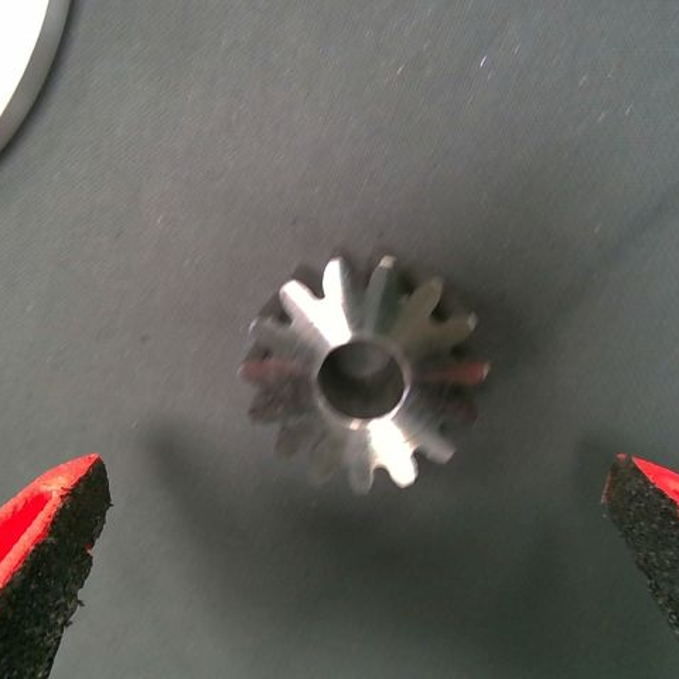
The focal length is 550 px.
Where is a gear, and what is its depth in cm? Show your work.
Position in the image: (361, 378)
Edges: (253, 321), (459, 414)
Size in the image = sqrt((459 - 253)^2 + (414 - 321)^2) = 226 px
Actual size ≈ 4.1 cm
Distance from the camera = focal length * actual size / size in the image = 550 * 4.1 / 226 = 10.0 cm
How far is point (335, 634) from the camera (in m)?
0.14
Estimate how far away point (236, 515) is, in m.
0.13
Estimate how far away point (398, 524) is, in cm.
12.8
